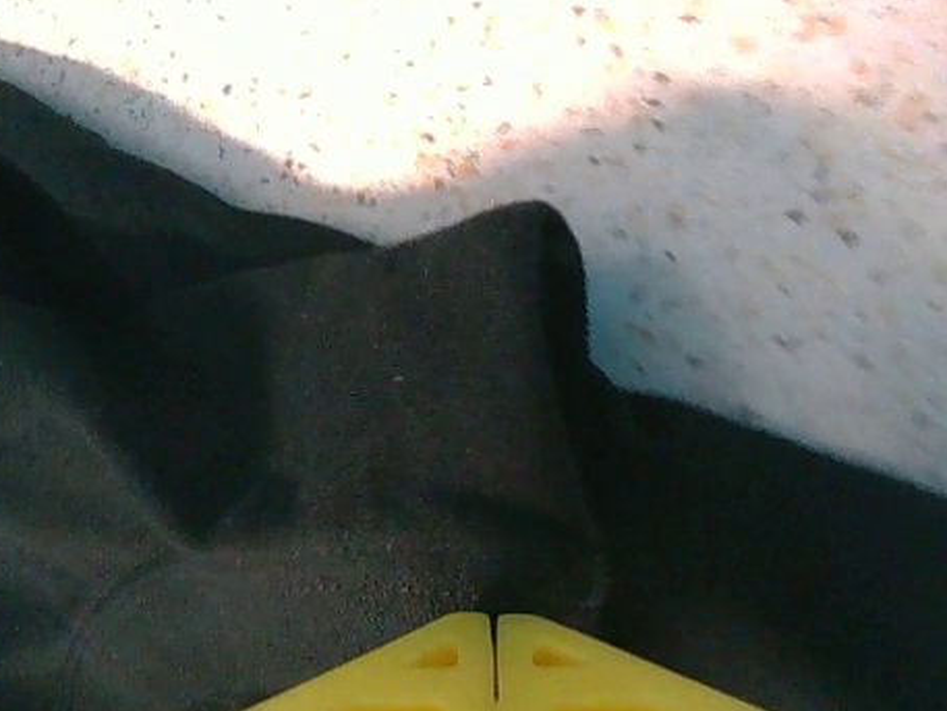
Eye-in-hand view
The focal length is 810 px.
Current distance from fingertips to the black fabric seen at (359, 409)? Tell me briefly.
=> Approximately 5.6 cm.
